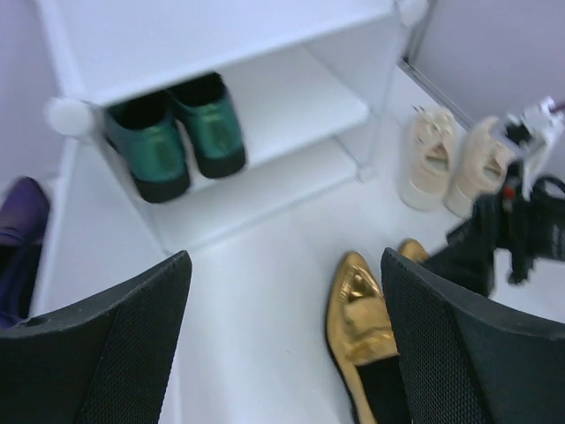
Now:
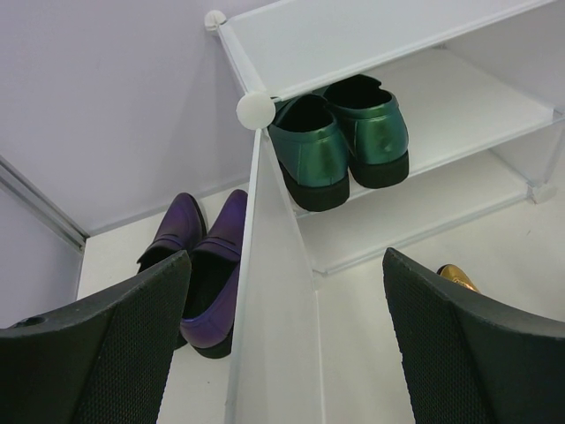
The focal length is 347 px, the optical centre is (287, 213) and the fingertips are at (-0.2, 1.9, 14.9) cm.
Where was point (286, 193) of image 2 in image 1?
[121, 188]
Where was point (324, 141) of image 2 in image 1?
[157, 139]
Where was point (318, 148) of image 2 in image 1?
[152, 146]
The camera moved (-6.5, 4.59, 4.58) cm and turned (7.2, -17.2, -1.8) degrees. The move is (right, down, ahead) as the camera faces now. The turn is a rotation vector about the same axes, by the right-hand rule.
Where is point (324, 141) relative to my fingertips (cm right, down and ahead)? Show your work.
Same point in image 1: (157, 139)
Lens distortion: small
Corrected for the turn = (157, 139) rotated by (-7.2, 17.2, 1.8) degrees = (270, 185)
Parallax in x = 270 − 324 = -54 px
Pixels from centre = 270 − 287 = -17 px
Depth = (focal length × move right − pixels from centre × move ahead) / parallax = (347 × (-6.5) − (-17) × 4.58) / (-54) = (-2255.5 − (-77.86)) / (-54) = -2177.64 / (-54) = 40.3 cm
Right of the camera = (x − centre x) × depth / focal length = (324 − 287) × 40.3 / 347 = 4.3 cm
Down from the camera = (y − centre y) × depth / focal length = (141 − 213) × 40.3 / 347 = -8.4 cm
Offset = (right, down, depth) − fingertips = (4.3, -8.4, 40.3) − (-0.2, 1.9, 14.9) = (4.5, -10.3, 25.4) cm
Between the fingers? no
